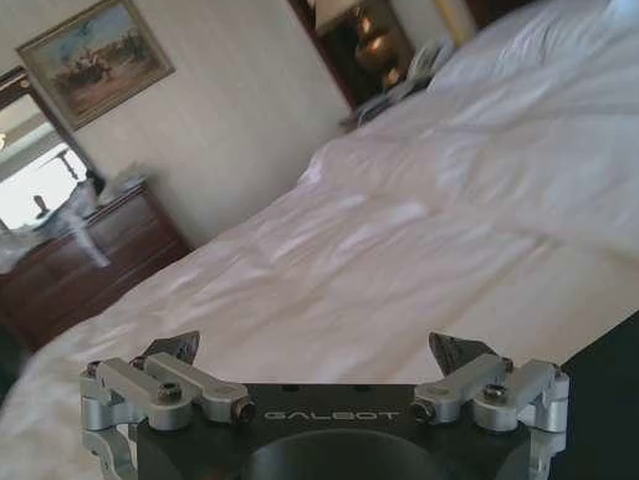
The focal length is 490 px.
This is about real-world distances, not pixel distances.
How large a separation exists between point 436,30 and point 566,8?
3.523ft

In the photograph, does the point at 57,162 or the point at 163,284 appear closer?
the point at 163,284

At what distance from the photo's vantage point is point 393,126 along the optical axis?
1367 mm

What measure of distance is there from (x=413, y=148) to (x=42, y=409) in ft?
3.227

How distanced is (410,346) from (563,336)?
0.164m

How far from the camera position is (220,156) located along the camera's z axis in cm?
352.7

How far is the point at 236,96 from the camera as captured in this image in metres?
3.503

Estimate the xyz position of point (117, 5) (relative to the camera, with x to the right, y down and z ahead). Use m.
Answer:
(-1.358, -1.580, 3.151)

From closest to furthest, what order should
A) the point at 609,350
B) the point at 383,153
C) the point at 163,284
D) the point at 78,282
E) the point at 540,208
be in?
the point at 609,350, the point at 540,208, the point at 383,153, the point at 163,284, the point at 78,282

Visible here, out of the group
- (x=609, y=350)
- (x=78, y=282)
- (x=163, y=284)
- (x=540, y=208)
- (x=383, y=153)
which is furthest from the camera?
(x=78, y=282)

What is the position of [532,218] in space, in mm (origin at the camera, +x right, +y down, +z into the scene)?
(254, -26, 594)

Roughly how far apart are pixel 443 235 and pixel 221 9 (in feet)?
10.615

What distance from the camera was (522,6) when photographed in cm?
179.3

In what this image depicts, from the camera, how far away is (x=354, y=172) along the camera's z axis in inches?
48.84

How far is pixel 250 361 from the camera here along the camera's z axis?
0.709m

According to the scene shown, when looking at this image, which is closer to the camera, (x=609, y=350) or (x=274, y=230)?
(x=609, y=350)

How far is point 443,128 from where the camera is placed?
99.0cm

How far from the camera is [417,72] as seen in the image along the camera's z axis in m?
2.152

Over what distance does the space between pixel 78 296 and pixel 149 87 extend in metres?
1.494

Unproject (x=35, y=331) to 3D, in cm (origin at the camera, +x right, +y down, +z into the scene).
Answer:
(-173.4, 56.0, 287.3)

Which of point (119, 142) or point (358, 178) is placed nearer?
point (358, 178)

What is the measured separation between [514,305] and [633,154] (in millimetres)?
210

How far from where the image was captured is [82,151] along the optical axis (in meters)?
3.207
